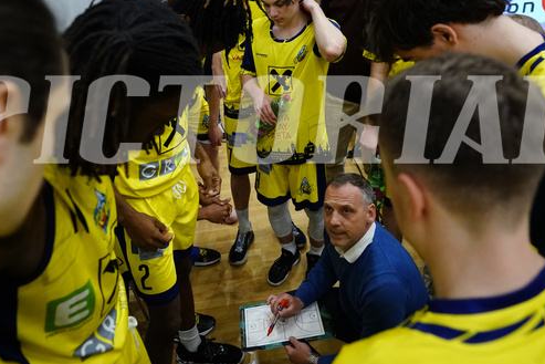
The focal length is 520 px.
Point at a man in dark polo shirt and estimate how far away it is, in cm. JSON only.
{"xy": [355, 10], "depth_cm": 270.5}
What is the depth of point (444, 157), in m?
1.035
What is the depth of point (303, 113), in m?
2.503
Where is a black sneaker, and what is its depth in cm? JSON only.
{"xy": [210, 355], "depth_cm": 227.4}
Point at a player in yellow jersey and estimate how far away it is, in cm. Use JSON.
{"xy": [229, 85], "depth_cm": 307.3}
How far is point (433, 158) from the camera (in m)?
1.050
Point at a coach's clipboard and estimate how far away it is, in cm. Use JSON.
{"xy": [282, 328], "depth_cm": 223.9}
